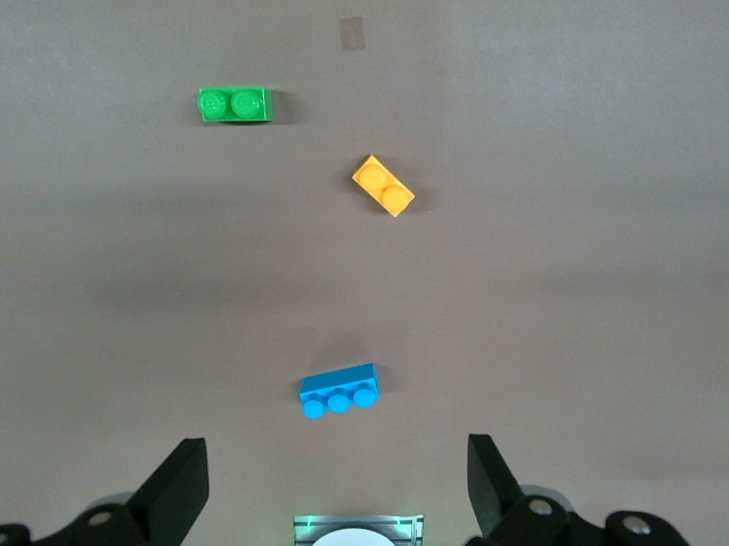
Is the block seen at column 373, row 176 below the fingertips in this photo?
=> No.
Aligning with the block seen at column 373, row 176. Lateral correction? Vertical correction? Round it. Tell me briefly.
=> 1 cm right and 14 cm up, roughly.
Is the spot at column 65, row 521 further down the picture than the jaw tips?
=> Yes.
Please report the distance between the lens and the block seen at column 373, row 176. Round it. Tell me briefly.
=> Roughly 45 cm.
